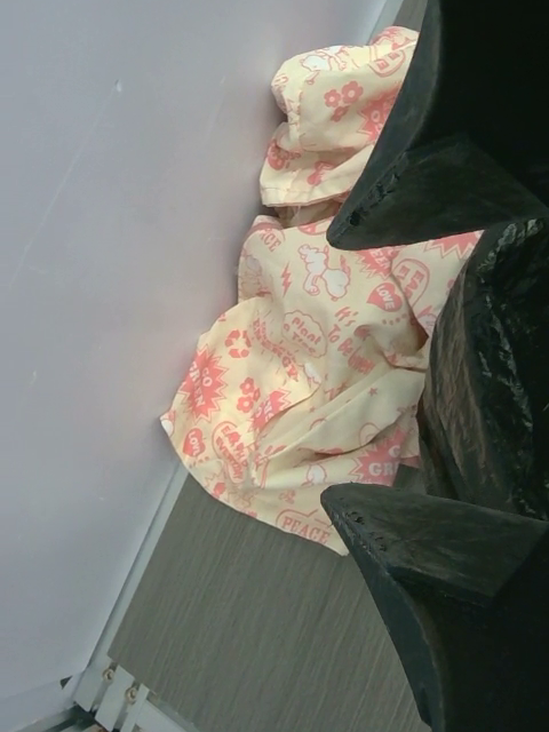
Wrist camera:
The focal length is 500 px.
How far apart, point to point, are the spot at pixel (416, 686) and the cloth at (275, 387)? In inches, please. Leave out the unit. 14
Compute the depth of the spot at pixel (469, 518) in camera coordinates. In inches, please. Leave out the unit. 5
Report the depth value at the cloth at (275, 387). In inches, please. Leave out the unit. 17
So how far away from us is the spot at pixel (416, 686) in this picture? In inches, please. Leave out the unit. 3
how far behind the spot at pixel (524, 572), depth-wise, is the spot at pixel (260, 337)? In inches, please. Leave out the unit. 14
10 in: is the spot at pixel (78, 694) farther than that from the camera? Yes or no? Yes.
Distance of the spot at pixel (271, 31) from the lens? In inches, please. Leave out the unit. 17
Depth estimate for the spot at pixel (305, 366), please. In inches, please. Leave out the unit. 16
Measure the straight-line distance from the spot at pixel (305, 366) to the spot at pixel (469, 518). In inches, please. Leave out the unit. 12
